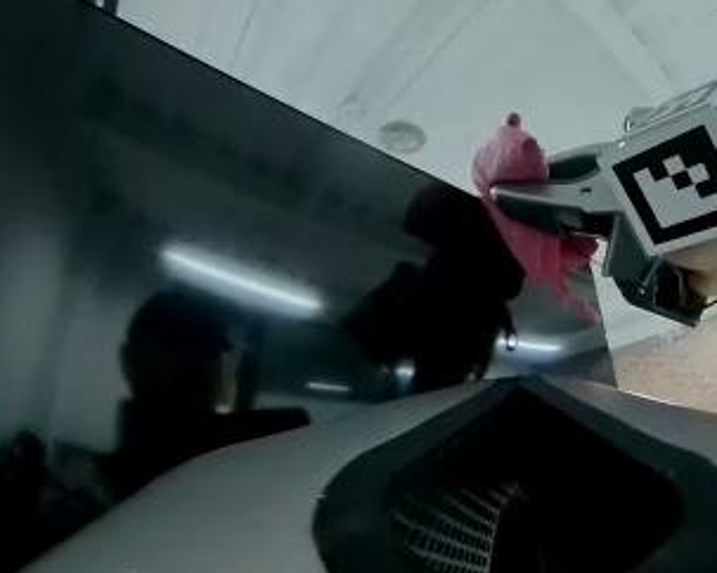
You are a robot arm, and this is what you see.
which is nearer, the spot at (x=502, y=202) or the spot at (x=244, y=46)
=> The spot at (x=502, y=202).
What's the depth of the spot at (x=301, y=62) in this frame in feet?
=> 4.7 feet.
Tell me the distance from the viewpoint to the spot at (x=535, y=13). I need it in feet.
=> 3.1 feet.
